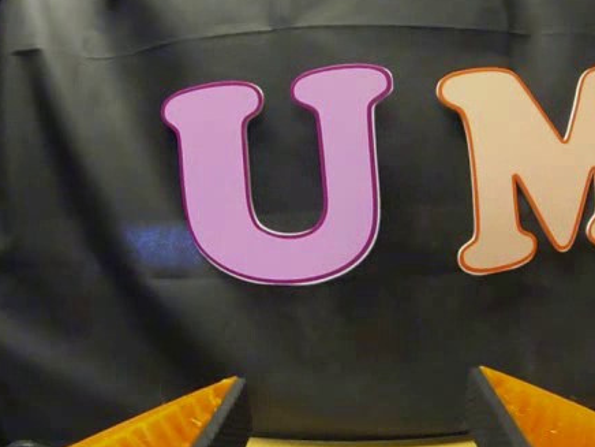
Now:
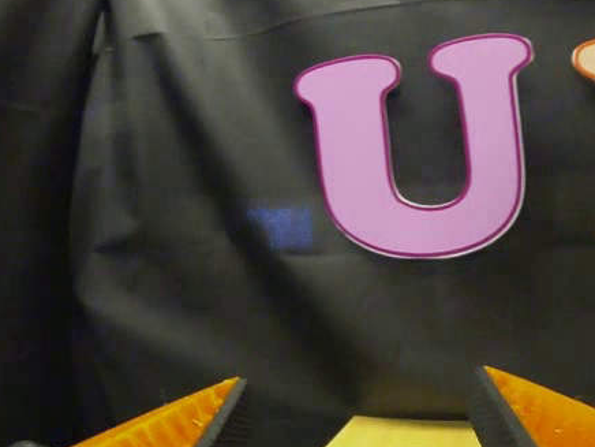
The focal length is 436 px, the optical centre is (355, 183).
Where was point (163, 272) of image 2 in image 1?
[36, 293]
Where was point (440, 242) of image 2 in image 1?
[299, 269]
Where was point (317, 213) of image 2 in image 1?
[180, 238]
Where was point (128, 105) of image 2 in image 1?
[4, 122]
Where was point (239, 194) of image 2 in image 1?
[105, 217]
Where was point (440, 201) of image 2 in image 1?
[298, 229]
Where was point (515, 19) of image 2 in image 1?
[384, 48]
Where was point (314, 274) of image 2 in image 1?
[179, 297]
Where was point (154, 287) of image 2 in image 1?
[29, 308]
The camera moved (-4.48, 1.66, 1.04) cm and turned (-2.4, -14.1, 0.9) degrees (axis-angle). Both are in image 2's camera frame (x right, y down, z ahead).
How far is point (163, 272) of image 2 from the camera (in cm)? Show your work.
In image 1: (36, 293)
Lens distortion: too large to triangulate
Depth ≈ 62.7 cm
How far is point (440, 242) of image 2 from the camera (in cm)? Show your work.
In image 1: (299, 269)
Lens distortion: too large to triangulate
Depth ≈ 55.9 cm
